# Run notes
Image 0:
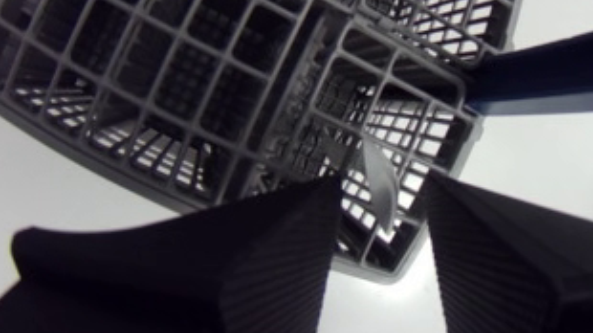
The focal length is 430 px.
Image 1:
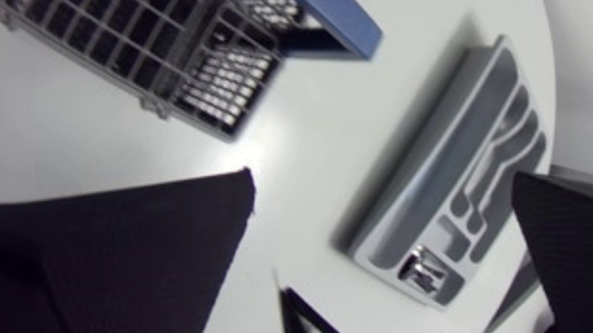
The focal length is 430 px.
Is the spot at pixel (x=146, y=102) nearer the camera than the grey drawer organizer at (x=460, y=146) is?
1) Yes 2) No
1)
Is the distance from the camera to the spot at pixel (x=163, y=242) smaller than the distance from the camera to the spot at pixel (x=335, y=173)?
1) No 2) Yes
2)
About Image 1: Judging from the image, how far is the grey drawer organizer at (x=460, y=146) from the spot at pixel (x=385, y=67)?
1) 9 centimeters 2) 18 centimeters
2)
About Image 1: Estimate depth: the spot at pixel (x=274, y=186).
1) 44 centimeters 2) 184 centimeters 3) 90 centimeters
1)
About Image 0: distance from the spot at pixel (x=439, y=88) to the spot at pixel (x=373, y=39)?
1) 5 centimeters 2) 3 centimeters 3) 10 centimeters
2)
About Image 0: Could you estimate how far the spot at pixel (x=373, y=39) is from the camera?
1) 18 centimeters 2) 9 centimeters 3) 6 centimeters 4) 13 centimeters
4)
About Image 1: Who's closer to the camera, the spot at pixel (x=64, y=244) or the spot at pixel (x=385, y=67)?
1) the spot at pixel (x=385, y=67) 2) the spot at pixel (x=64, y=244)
2)
